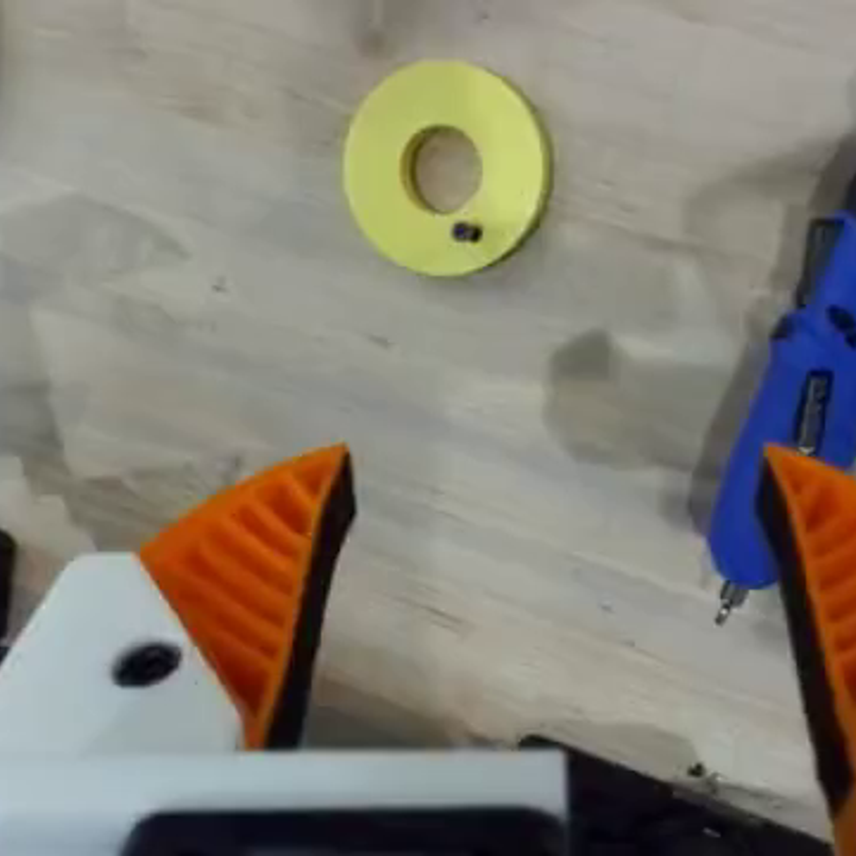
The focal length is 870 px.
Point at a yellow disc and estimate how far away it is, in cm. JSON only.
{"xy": [433, 96], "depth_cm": 36.0}
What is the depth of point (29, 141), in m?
0.420
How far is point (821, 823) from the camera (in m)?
0.417
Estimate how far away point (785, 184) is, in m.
0.354
